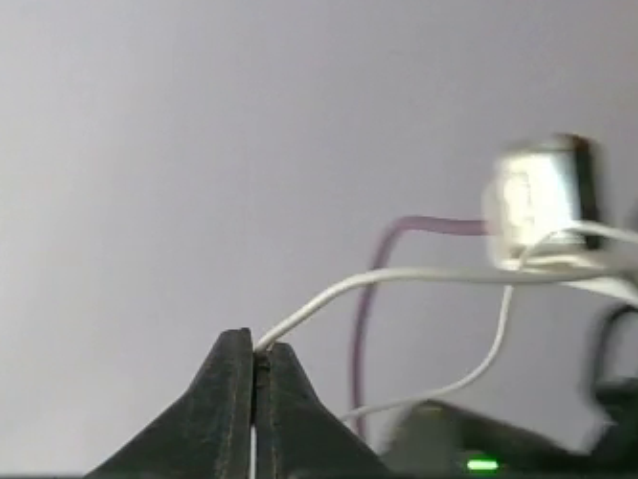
Query: Guess how far the spot at [223, 125] is from the lens. Report lengths in m.
Result: Roughly 0.717m
Query: How far does the spot at [18, 35] sit from the spot at [479, 445] (m)?
Result: Roughly 0.625m
Query: From the viewpoint of this shot, is the spot at [537, 158] under 0.1m away?
Result: No
Query: Quick one: depth of the spot at [479, 445] (m)?
Result: Roughly 0.242m
Query: what is distance of the spot at [18, 35] to the camera
Report lengths in m.
Result: Roughly 0.700m
Query: From this vantage point, how far off is the spot at [591, 211] (m)?
Result: Roughly 0.260m
